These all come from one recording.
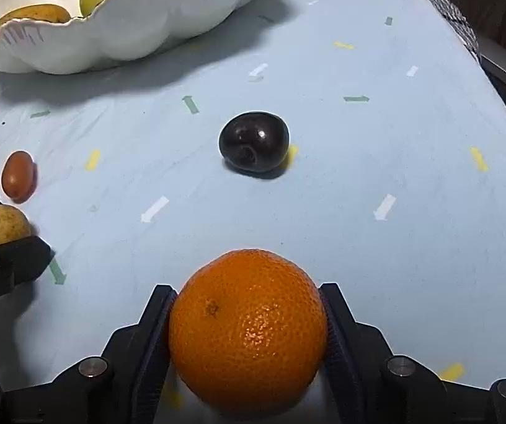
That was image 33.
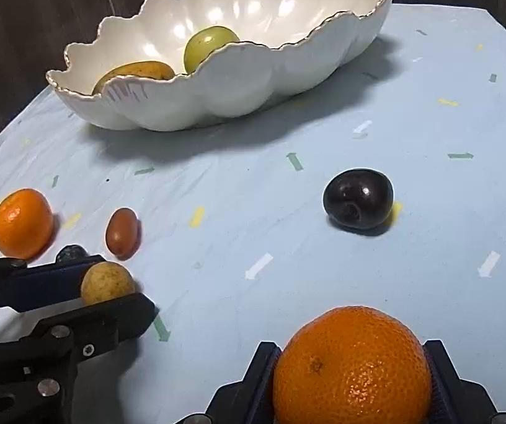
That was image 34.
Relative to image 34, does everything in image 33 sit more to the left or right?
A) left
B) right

A

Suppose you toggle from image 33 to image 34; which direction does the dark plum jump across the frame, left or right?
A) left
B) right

B

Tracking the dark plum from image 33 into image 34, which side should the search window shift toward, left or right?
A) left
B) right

B

